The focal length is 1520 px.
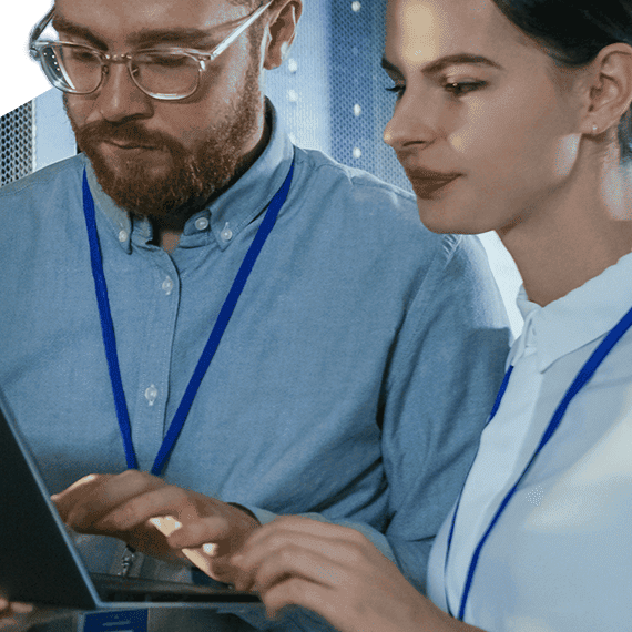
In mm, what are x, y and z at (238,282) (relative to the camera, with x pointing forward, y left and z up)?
(2710, 136, 59)

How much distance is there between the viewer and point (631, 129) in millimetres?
2430

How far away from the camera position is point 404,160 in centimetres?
258

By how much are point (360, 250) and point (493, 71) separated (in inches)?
17.0

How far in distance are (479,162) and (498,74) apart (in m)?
0.14

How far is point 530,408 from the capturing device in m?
2.41

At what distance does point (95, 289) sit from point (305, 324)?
41 cm

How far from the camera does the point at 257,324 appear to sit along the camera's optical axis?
2693mm

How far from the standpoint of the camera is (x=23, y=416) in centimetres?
277

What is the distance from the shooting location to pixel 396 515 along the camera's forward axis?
2606 mm

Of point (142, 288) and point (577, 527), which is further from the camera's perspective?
point (142, 288)

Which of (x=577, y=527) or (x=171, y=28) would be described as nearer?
(x=577, y=527)

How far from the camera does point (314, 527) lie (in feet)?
7.65

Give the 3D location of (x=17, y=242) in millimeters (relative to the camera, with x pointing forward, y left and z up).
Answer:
(2878, 560, 137)

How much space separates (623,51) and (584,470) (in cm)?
66

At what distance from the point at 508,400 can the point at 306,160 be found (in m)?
0.60

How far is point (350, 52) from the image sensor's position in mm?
2670

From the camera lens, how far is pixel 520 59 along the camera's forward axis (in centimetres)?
237

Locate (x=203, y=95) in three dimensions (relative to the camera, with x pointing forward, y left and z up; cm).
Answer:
(267, 19, 38)

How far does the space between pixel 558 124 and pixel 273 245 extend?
1.92ft
